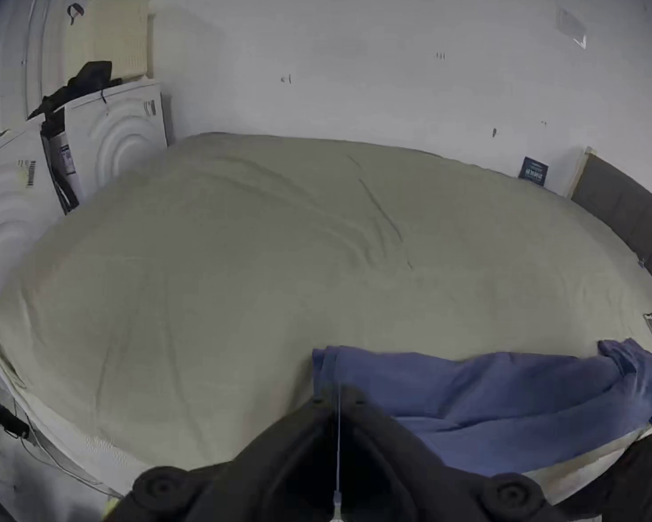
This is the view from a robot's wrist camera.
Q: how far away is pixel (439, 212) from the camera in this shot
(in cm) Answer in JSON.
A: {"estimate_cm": 50.6}
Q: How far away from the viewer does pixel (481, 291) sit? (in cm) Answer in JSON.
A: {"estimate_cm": 32.5}
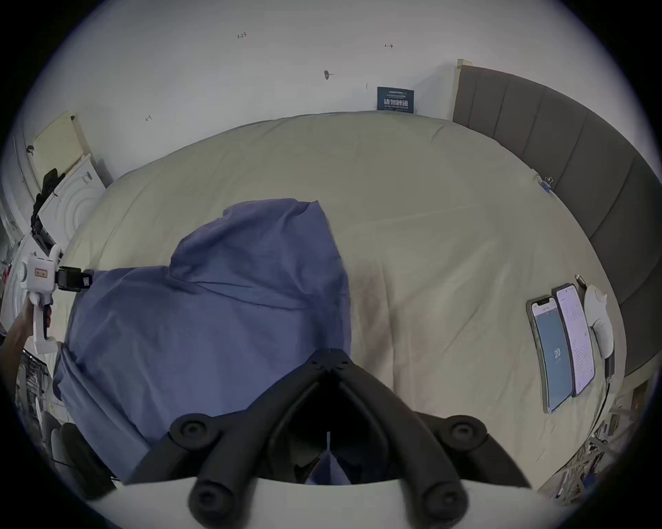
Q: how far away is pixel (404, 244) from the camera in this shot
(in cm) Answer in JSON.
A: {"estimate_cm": 21.0}
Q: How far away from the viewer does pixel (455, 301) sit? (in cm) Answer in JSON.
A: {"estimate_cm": 16.8}
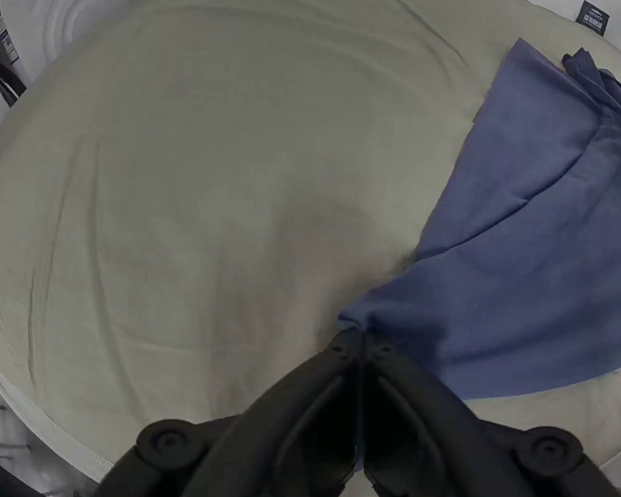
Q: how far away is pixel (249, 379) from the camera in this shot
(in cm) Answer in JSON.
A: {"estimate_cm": 11.8}
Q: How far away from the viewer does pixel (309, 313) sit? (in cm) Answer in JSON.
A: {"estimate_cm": 12.7}
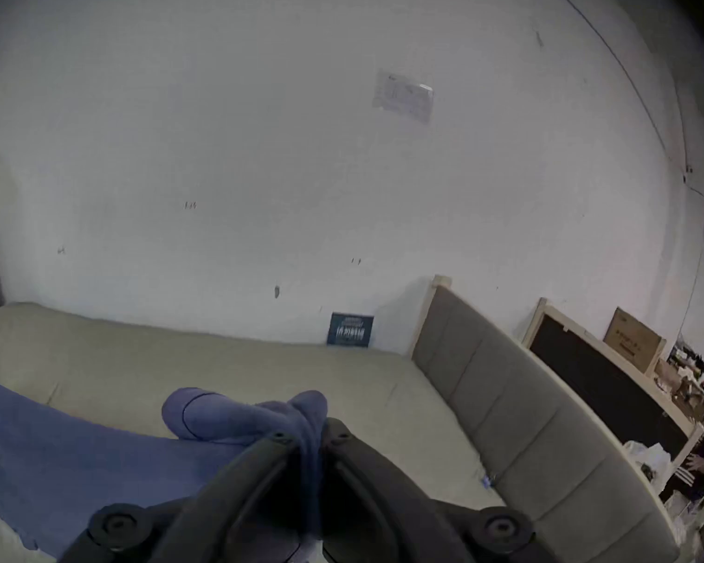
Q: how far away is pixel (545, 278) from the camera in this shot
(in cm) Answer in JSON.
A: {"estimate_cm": 127.5}
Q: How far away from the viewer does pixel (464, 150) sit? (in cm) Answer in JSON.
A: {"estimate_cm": 92.1}
